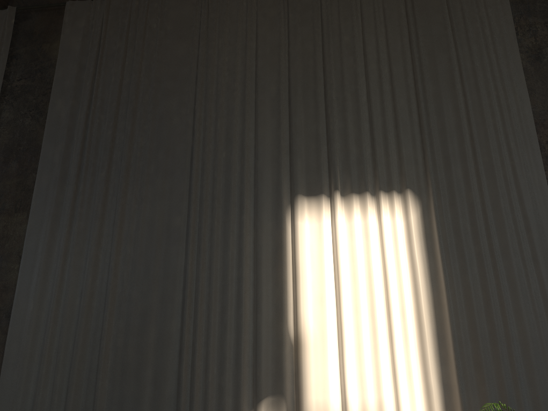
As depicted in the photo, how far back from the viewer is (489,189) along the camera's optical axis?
269 inches

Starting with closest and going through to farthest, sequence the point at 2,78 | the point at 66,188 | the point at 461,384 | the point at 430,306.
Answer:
the point at 461,384
the point at 430,306
the point at 66,188
the point at 2,78

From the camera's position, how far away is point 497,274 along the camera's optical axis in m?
6.20

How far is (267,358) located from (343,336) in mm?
1039

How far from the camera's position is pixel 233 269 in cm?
666

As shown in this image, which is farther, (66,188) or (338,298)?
(66,188)

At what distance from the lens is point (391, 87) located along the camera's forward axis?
7.73 metres

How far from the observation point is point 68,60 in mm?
8668

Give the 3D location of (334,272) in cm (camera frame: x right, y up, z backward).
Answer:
(85, -94, -653)

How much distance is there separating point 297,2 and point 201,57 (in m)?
1.93

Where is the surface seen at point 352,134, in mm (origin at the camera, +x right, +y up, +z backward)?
(1205, 1061, -7414)

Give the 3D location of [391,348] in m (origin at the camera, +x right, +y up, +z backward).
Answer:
(1.53, -1.86, -5.98)

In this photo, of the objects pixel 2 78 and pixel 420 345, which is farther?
pixel 2 78

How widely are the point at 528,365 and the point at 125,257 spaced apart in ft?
18.5

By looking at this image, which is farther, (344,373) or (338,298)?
(338,298)

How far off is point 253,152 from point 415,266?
119 inches

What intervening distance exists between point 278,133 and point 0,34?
223 inches

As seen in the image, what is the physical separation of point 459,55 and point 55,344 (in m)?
7.47

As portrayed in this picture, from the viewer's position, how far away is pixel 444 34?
804cm

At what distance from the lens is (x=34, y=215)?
738 centimetres

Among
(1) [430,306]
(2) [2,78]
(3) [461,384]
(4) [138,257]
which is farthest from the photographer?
(2) [2,78]

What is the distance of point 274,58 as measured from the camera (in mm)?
8211

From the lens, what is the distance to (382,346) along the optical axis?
5969 millimetres
